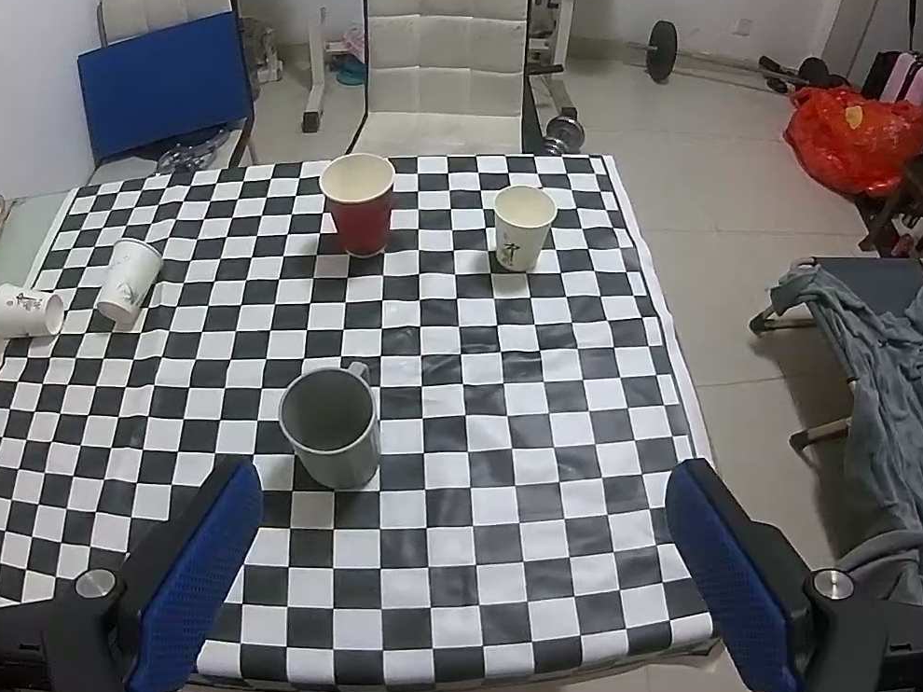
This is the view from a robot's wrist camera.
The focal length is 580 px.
If this photo were flipped upside down, would the grey mug at x=332, y=427 appear below the red cup at x=360, y=205? -> No
If this photo were printed on thin paper and viewed through the back against a light, would the white paper cup at x=523, y=228 appear to the right or left of the red cup at x=360, y=205? -> Left
A scan reads the image's pixels row by row starting from the bottom. Which does it reach first, the grey mug at x=332, y=427 or the red cup at x=360, y=205? -> The grey mug
